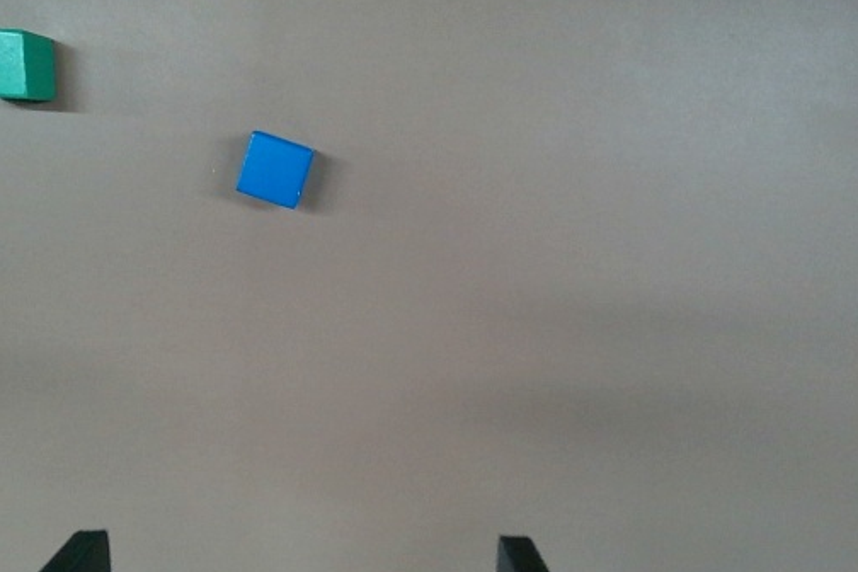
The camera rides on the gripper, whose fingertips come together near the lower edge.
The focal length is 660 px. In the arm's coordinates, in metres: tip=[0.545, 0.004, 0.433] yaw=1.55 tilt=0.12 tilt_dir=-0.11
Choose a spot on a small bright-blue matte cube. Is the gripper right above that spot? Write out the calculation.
Small bright-blue matte cube: at (276, 162)
Going straight down, the gripper lands at: (342, 265)
Offset right in the image ~ -0.049 m
Offset up in the image ~ 0.090 m
Image right, in the arm's axes = (cos(yaw), sin(yaw)) = (cos(1.55), sin(1.55)) = (0.021, 1.000)
Image up, in the arm's axes = (-sin(yaw), cos(yaw)) = (-1.000, 0.021)
Move = offset right * image right + offset up * image up = -0.049 * (0.021, 1.000) + 0.090 * (-1.000, 0.021) = (-0.091, -0.047) m
Target = tip + move = (0.545, 0.004) + (-0.091, -0.047) = (0.454, -0.043) m
Length of the move = sqrt((-0.091)**2 + (-0.047)**2) = 0.102 m
Lined up (within 0.02 m)? 0.102 >= 0.02, so no
